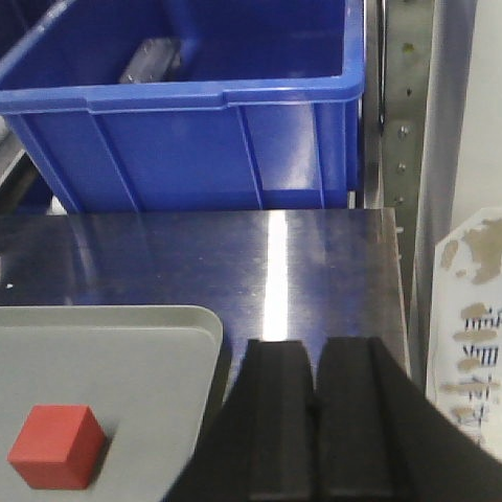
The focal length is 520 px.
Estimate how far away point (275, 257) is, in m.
0.46
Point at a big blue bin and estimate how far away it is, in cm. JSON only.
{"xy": [252, 130], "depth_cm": 47.6}
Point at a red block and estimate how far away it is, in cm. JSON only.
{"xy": [59, 443], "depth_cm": 29.6}
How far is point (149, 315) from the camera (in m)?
0.40
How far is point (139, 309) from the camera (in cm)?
39.7
